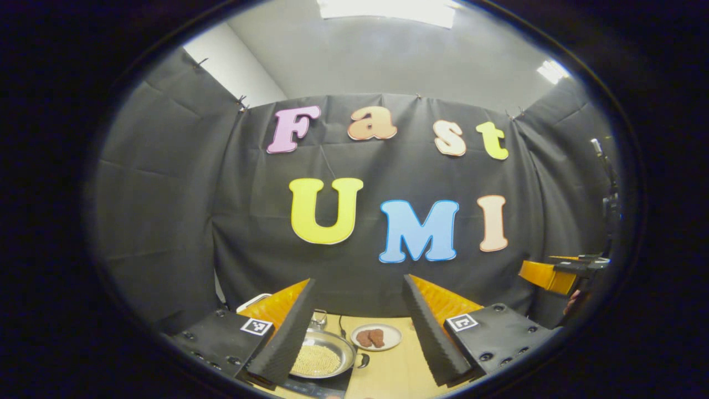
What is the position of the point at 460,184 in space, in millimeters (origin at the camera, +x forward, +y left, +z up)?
(784, -546, 98)

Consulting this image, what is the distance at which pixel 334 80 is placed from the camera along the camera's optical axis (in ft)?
5.921

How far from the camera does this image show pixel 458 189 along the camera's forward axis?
778 millimetres

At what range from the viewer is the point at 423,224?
760 millimetres

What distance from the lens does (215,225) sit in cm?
79.5

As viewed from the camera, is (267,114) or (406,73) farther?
(406,73)

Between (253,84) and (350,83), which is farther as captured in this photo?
(350,83)

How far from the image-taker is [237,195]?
84.4cm

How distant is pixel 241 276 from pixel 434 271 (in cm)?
102.6

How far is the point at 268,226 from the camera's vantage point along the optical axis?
31.81 inches

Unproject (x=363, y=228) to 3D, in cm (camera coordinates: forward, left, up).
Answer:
(78.7, -4.2, -13.5)

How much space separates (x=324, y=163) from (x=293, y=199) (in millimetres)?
261

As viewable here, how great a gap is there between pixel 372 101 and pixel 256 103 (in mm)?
1366

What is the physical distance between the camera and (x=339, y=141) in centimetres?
91.4

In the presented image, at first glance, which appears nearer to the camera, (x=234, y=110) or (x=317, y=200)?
(x=317, y=200)

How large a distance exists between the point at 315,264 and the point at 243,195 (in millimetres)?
569

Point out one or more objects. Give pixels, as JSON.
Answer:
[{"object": "cooktop", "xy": [316, 388]}, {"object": "pot", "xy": [327, 354]}]

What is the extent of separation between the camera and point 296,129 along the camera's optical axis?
96.2cm
